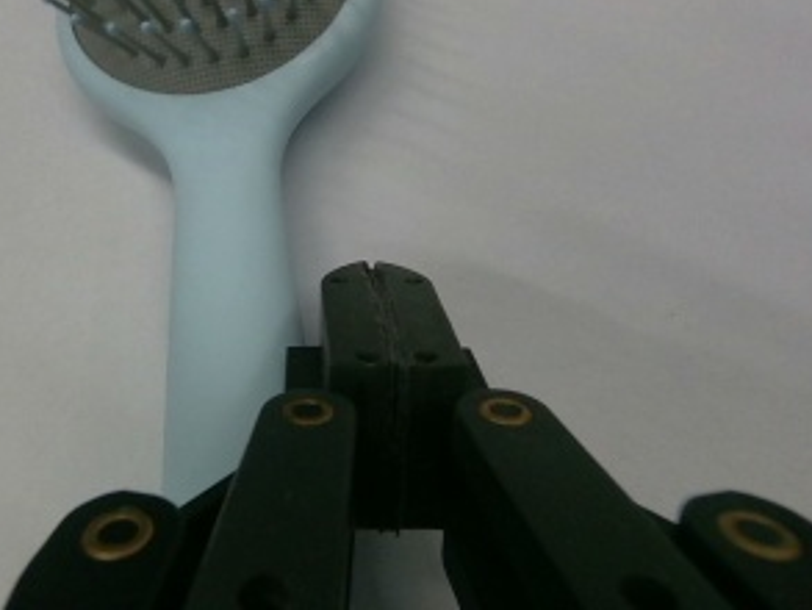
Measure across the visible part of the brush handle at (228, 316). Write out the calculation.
Physical size ~ 2.0 cm
Edge pixels: (173, 316), (297, 316)
Size in the image = 297 - 173 = 124 px
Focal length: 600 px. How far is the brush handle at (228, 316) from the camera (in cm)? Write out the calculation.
Depth = focal length * physical size / size in the image = 600 * 2.0 / 124 = 9.7 cm
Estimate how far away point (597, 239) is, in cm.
12.2
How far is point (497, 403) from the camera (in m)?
0.071
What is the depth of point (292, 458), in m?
0.062
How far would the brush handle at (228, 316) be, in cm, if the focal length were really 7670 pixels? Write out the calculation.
Depth = focal length * physical size / size in the image = 7670 * 2.0 / 124 = 123.7 cm
